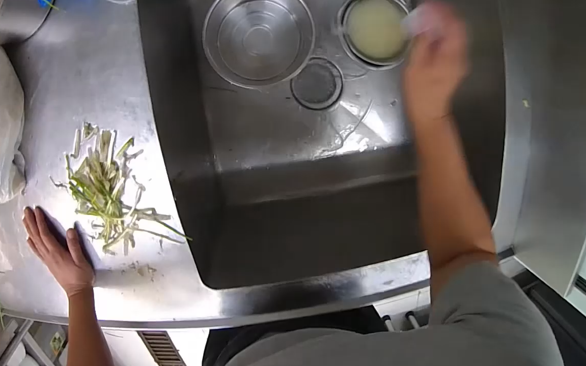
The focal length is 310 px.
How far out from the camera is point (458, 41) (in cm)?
28.0

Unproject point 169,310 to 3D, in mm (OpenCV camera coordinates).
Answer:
(-206, 219, 468)

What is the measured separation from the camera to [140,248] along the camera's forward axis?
0.422 metres

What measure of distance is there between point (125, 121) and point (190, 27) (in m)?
0.327

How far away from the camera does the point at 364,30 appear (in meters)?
0.549

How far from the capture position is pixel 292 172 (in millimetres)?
718

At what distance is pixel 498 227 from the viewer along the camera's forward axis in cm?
48.1

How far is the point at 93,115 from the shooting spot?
343 millimetres

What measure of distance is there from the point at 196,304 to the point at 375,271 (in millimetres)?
293

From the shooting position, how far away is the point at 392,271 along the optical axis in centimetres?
48.3

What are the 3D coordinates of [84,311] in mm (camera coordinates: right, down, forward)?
(-325, 210, 381)

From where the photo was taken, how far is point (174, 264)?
435 millimetres

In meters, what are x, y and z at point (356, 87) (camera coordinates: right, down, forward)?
(0.142, -0.211, 0.666)

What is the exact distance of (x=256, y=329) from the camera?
0.436 metres
